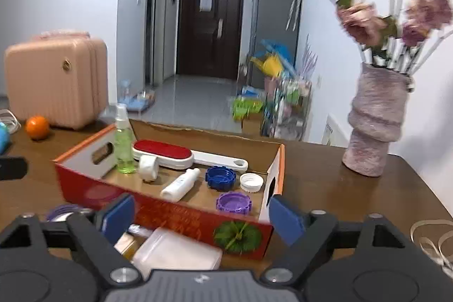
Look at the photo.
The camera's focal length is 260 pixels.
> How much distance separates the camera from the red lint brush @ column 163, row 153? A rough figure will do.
About 19 inches.
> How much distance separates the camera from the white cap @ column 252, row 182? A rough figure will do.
About 17 inches.
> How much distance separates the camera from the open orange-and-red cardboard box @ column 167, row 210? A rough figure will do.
About 12 inches.
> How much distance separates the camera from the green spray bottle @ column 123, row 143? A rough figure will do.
About 18 inches.
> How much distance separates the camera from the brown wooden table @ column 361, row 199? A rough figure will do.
About 17 inches.
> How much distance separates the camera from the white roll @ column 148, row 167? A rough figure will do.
About 17 inches.
